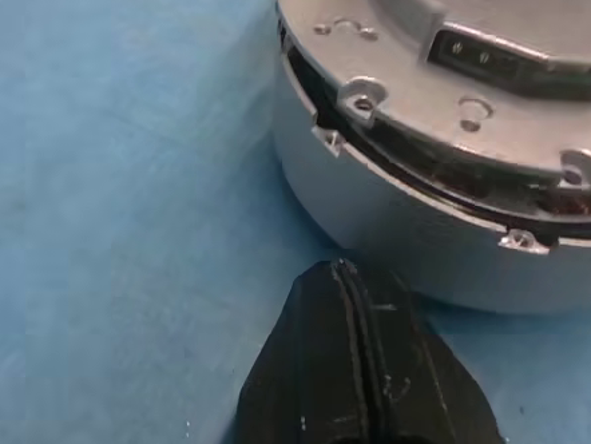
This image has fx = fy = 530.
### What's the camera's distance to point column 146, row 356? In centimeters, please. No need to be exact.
Point column 146, row 356 sits about 9 centimeters away.

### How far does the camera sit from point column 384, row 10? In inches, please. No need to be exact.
Maybe 4 inches.

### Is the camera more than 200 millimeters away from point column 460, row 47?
nope

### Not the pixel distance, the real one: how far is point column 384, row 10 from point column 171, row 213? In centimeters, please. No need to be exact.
Approximately 6 centimeters.

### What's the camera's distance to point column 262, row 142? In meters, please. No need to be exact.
0.13 meters from the camera.

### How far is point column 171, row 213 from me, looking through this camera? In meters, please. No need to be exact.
I'd estimate 0.11 meters.

